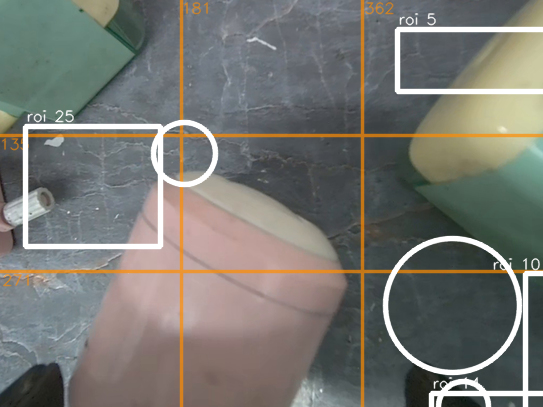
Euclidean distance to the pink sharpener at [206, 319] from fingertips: 3.1 cm
